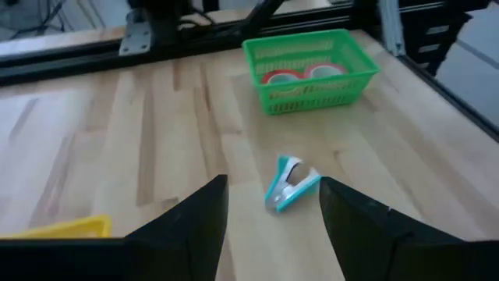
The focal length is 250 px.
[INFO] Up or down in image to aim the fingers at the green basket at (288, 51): Up
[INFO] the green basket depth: 393 millimeters
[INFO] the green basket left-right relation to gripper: Right
